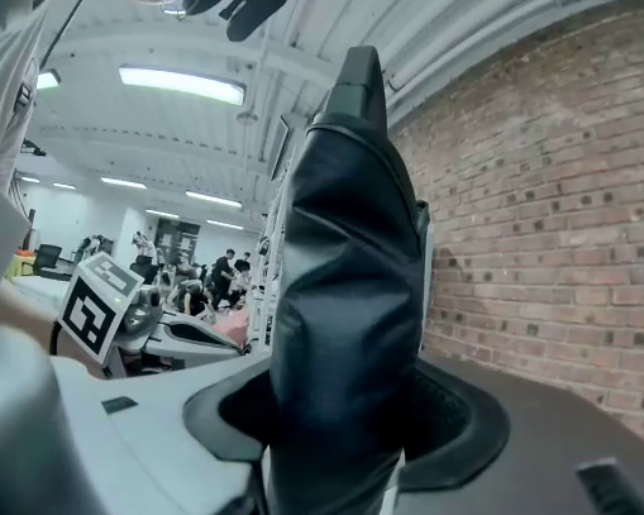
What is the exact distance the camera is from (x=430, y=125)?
3.104 ft

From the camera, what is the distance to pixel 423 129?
3.310 feet

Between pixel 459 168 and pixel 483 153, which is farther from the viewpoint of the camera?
pixel 459 168

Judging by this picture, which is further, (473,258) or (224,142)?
(224,142)

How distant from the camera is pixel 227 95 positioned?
3.982 ft

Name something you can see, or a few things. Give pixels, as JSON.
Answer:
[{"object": "umbrella", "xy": [347, 304]}]

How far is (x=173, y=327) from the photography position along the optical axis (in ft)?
0.64

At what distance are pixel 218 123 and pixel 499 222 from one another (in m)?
2.98

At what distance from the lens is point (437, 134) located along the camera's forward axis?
0.90m

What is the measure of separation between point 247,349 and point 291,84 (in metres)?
2.42

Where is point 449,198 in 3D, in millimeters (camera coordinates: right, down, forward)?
(621, -295, 797)

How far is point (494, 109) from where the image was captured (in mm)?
560

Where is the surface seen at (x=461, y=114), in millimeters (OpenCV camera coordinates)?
(740, -790, 739)

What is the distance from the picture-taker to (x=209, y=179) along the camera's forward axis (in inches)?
142.52

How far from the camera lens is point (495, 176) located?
1.912ft

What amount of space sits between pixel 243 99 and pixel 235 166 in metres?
1.65

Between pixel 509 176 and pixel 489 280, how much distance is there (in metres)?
0.43
